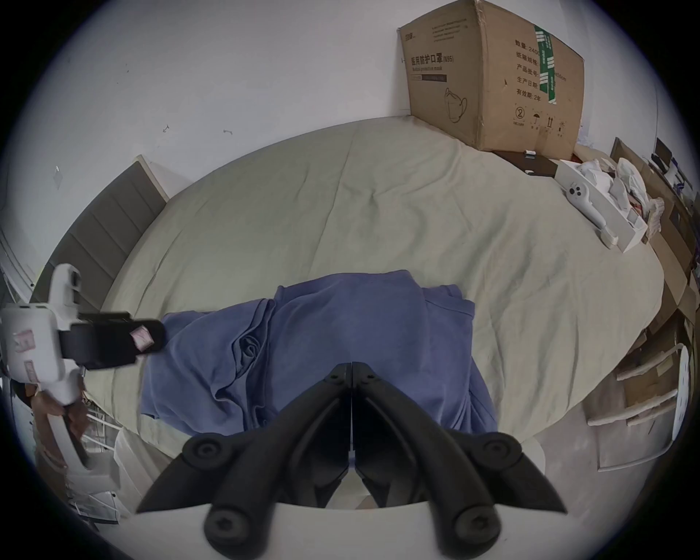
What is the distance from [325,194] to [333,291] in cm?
23.9

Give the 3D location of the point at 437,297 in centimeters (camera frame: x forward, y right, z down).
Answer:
(20.9, 9.4, 1.9)

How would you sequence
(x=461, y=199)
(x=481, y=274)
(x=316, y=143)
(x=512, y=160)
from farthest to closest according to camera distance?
(x=316, y=143), (x=512, y=160), (x=461, y=199), (x=481, y=274)

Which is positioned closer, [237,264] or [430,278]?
[430,278]

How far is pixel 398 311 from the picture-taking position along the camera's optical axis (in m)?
0.203

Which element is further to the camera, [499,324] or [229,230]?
[229,230]

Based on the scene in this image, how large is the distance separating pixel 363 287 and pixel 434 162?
14.94 inches

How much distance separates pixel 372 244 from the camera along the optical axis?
27.9cm

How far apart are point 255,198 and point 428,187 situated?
39.9 centimetres

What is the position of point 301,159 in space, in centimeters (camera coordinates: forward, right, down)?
(55.3, -14.8, -36.7)

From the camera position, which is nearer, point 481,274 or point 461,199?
point 481,274

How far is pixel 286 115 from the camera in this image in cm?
75.9

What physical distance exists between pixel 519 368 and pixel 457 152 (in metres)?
0.522

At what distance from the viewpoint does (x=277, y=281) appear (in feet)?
0.893

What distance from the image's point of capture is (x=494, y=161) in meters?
0.390

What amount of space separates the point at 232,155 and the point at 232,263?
934 millimetres

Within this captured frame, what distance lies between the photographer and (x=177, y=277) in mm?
342

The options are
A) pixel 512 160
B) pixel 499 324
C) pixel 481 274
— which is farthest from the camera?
pixel 512 160

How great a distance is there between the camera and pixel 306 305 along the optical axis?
22.5cm

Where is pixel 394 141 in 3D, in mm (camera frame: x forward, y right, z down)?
(526, 134, -418)

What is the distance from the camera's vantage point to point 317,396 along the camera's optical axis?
74 mm

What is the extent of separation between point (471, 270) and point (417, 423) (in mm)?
219

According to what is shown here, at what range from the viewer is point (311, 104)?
738 mm
